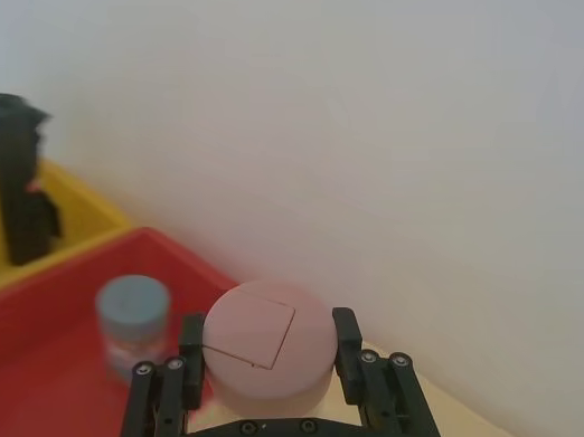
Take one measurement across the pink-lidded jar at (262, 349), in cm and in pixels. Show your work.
True size ≈ 4.8 cm
Opposite edges: (204, 349), (336, 349)
Size in pixels = 336 − 204 = 132 px
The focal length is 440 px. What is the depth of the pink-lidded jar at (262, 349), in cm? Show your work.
Depth = focal length × true size / size in pixels = 440 × 4.8 / 132 = 16.0 cm
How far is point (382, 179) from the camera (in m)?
0.281
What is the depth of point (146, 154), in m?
0.423
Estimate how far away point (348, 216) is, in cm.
30.8
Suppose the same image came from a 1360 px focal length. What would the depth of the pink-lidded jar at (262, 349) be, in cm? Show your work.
Depth = focal length × true size / size in pixels = 1360 × 4.8 / 132 = 49.5 cm
